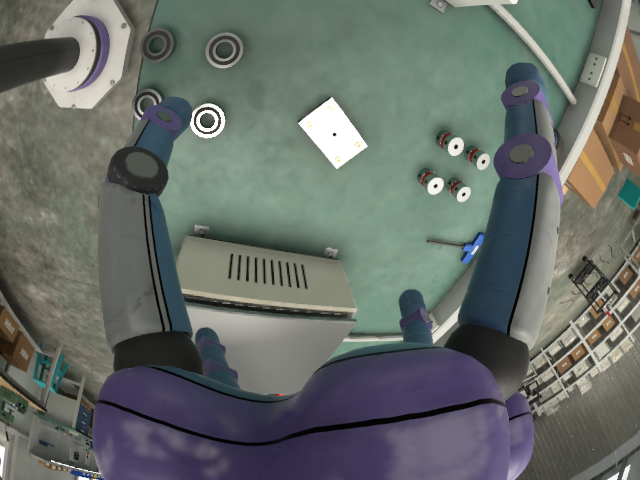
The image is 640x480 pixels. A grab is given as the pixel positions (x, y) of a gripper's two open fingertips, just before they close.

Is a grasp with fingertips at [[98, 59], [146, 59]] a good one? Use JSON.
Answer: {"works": false, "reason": "finger_hits_object"}

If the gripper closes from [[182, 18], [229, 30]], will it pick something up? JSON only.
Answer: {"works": false, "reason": "misses"}

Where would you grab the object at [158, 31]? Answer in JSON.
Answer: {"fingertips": [[154, 70], [165, 19]]}

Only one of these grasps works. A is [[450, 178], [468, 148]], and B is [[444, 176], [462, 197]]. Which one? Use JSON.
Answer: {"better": "B", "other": "finger_hits_object"}

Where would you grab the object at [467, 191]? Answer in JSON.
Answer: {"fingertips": [[445, 197], [463, 175]]}

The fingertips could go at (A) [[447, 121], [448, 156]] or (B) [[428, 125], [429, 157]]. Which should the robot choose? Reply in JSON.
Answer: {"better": "A", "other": "slips"}

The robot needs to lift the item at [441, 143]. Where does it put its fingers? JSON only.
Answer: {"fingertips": [[437, 154], [453, 126]]}

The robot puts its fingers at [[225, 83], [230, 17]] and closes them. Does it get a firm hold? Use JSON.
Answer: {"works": true}

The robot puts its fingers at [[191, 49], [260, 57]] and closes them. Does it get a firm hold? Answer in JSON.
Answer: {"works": true}

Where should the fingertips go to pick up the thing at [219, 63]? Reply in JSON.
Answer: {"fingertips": [[218, 76], [233, 25]]}

